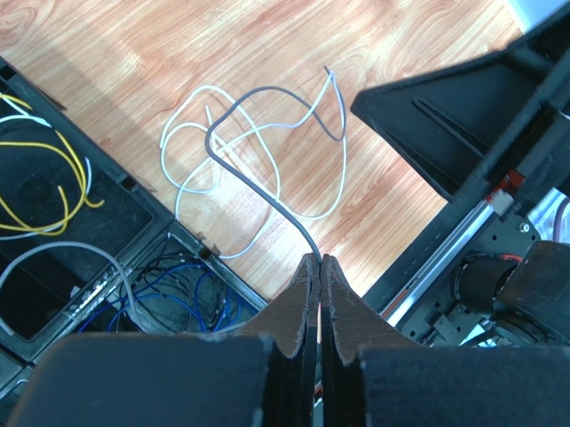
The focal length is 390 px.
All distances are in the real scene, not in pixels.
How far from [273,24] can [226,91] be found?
0.076 meters

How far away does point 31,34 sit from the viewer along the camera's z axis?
12.17 inches

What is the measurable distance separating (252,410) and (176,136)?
12.90 inches

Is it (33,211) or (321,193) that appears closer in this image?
(33,211)

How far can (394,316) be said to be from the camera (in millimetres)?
391

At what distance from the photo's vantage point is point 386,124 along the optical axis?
189mm

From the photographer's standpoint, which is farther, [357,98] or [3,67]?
[3,67]

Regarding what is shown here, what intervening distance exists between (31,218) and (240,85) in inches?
7.71

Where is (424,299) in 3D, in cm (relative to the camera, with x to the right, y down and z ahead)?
(14.6, 9.0, 39.0)

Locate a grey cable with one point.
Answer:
(268, 191)

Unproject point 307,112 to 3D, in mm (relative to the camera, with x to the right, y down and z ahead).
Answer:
(22, -94, 360)

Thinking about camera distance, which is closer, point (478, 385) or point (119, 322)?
point (478, 385)

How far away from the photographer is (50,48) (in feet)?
1.024

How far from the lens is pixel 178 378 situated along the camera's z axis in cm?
3.1

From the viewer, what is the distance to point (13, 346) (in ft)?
0.781

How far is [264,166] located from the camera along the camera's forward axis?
35.3cm

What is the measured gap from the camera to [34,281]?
0.307 m

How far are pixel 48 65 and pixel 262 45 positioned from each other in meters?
0.169
